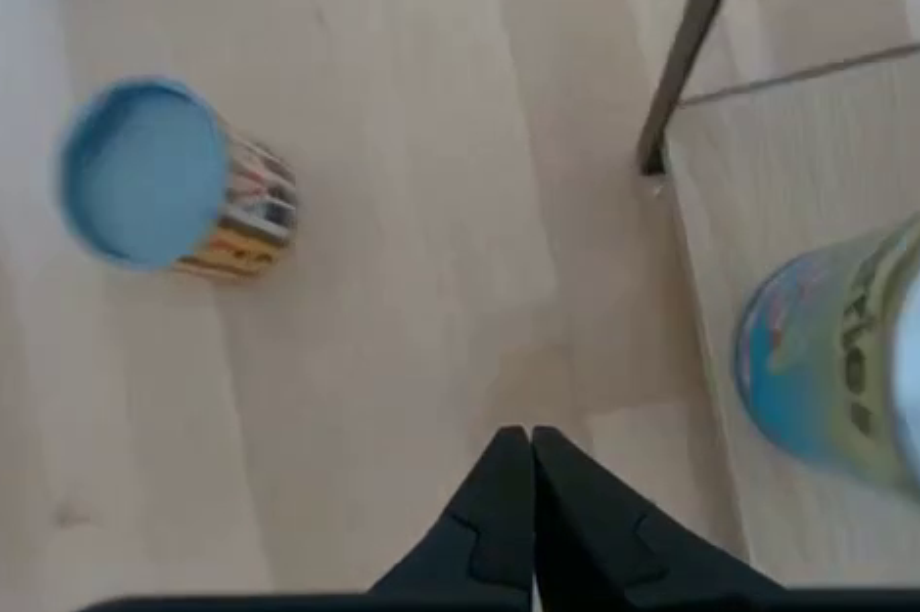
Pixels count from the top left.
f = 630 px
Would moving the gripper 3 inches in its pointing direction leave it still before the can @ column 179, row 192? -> yes
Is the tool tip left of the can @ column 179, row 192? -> no
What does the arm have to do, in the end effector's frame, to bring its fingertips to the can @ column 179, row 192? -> left 4.3 inches, then up 1.2 inches, then forward 4.8 inches
